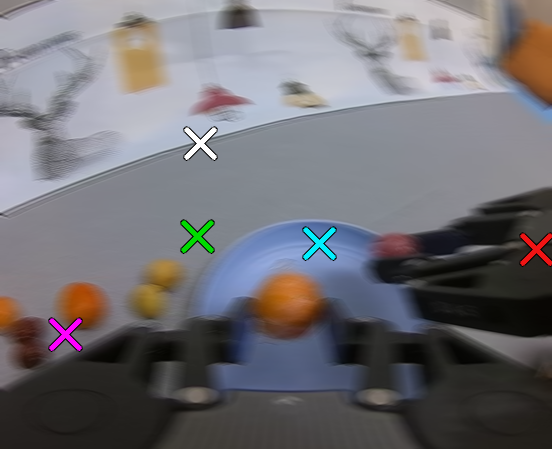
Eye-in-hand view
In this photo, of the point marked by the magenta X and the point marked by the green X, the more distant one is the point marked by the green X.
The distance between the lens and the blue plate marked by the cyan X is 28.6 cm.
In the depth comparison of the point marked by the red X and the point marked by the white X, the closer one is the point marked by the red X.
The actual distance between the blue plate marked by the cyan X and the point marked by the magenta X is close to 24.7 cm.
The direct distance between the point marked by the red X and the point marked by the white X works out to 37.8 cm.
